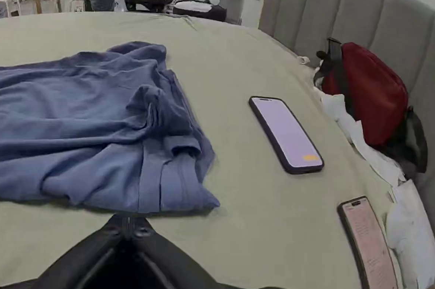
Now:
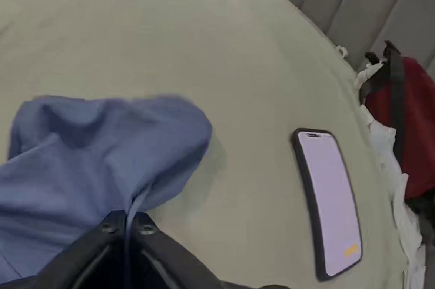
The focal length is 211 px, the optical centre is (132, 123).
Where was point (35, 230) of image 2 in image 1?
[102, 127]
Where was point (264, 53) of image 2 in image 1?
[233, 65]
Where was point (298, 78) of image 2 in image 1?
[259, 77]
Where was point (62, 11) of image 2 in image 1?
[94, 47]
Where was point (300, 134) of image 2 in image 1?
[254, 99]
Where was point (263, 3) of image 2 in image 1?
[239, 36]
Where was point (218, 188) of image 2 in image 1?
[199, 122]
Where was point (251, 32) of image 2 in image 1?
[224, 55]
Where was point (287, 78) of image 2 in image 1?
[249, 77]
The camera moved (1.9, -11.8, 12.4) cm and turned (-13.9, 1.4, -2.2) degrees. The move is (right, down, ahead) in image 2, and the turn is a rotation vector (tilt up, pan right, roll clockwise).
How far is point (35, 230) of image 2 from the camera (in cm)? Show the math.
Match in image 1: (102, 127)
Lens distortion: too large to triangulate
Estimated depth ≈ 10.7 cm
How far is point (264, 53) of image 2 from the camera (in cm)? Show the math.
Match in image 1: (233, 65)
Lens distortion: too large to triangulate
Estimated depth ≈ 28.4 cm
